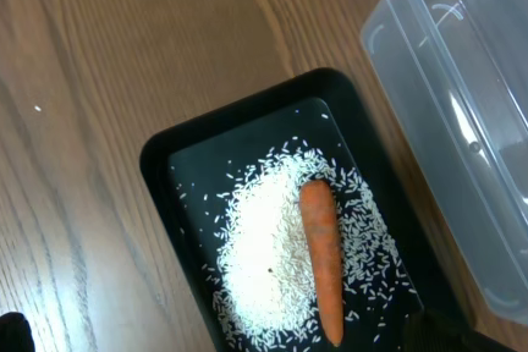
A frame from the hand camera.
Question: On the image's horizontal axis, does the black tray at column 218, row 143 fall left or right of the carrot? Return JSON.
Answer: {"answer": "left"}

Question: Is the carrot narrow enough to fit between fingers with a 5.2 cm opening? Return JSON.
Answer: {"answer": true}

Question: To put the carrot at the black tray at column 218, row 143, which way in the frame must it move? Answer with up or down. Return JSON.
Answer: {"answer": "up"}

